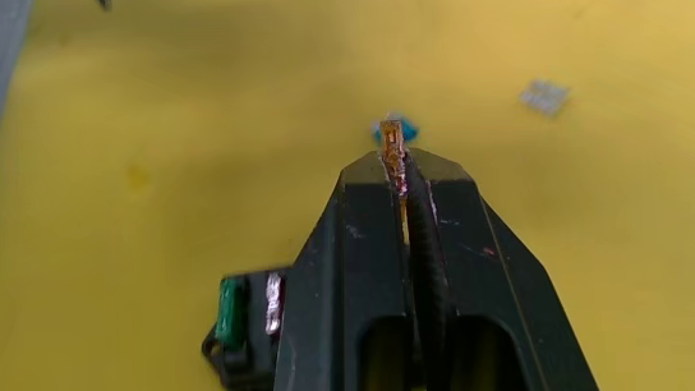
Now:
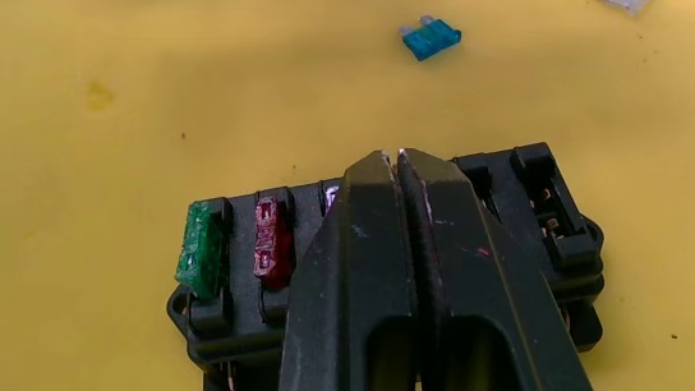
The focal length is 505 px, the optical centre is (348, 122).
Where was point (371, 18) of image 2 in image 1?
[348, 116]
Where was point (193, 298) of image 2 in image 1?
[225, 348]
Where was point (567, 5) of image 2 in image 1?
[501, 107]
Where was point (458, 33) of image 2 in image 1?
[413, 134]
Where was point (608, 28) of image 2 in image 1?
[530, 128]
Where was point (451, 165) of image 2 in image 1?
on the gripper
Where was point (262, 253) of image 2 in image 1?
[272, 314]
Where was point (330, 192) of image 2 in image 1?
hidden
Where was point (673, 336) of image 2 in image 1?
hidden
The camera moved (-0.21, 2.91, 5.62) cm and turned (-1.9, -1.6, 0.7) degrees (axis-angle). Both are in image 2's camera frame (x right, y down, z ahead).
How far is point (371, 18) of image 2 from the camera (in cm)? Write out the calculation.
Same point in image 1: (348, 116)
Lens distortion: small
Without the rotation = (348, 116) rotated by (1.9, 1.6, -0.7) degrees = (362, 99)
Disparity in y = 99 − 18 = 81 px
Pixels from centre = 99 − 122 = -23 px
Depth = (focal length × move down − pixels from centre × move ahead) ÷ disparity = (505 × 2.91 − (-23) × 5.62) ÷ 81 = (1469.55 − (-129.26)) ÷ 81 = 1598.81 ÷ 81 = 19.7 cm
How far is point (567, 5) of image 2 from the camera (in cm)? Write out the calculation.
Same point in image 1: (501, 107)
Lens distortion: small
Without the rotation = (501, 107) rotated by (1.9, 1.6, -0.7) degrees = (516, 88)
Disparity in y = 88 − 5 = 83 px
Pixels from centre = 88 − 122 = -34 px
Depth = (focal length × move down − pixels from centre × move ahead) ÷ disparity = (505 × 2.91 − (-34) × 5.62) ÷ 83 = (1469.55 − (-191.08)) ÷ 83 = 1660.63 ÷ 83 = 20.0 cm
